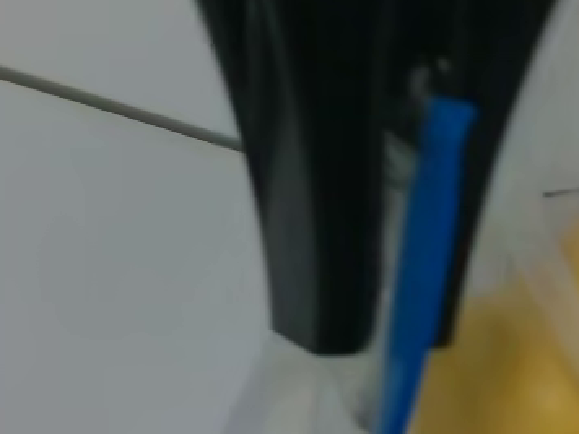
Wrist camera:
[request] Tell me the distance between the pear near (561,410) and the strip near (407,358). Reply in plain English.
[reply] Somewhere around 16.5 cm.
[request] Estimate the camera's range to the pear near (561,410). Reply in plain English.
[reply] Roughly 26.5 cm.
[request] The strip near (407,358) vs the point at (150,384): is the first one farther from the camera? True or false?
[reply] false
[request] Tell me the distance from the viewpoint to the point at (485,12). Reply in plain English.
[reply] Approximately 10.6 cm.
